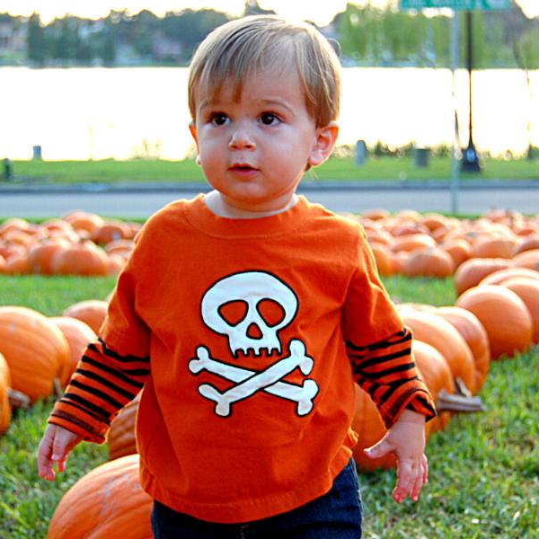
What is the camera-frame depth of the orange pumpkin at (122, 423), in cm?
377.1
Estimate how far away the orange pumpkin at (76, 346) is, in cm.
517.2
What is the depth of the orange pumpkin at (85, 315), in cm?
563.3
